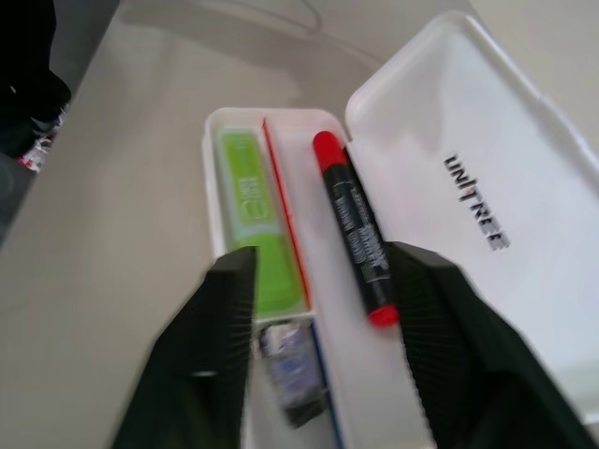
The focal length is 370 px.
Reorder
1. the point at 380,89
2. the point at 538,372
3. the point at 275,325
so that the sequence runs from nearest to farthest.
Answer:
the point at 538,372, the point at 275,325, the point at 380,89

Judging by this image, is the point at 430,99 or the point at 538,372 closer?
the point at 538,372

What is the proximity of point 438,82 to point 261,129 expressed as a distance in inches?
4.17

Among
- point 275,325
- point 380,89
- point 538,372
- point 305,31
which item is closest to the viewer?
point 538,372

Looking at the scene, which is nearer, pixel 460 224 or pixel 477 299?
pixel 477 299

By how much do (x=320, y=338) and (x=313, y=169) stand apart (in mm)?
109

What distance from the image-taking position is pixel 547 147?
0.152 meters

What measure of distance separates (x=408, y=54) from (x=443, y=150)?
0.060m

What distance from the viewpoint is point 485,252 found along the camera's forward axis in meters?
0.169

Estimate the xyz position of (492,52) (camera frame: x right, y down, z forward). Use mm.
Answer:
(93, -81, 172)

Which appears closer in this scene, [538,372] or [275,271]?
[538,372]

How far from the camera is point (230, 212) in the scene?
0.188 metres

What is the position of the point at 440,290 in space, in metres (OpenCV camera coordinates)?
(0.029, 0.013, 0.073)

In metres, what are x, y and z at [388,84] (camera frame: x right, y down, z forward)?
(0.056, -0.082, 0.217)

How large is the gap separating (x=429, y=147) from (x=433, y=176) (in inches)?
0.64

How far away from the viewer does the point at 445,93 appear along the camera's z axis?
191mm

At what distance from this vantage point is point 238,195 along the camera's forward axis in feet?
0.629

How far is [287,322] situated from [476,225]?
9.9cm

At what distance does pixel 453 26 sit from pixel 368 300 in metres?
0.145

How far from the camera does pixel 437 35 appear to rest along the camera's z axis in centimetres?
19.2

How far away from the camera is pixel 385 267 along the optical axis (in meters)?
0.182

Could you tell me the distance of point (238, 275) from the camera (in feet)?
0.264

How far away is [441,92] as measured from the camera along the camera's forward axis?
19.2cm
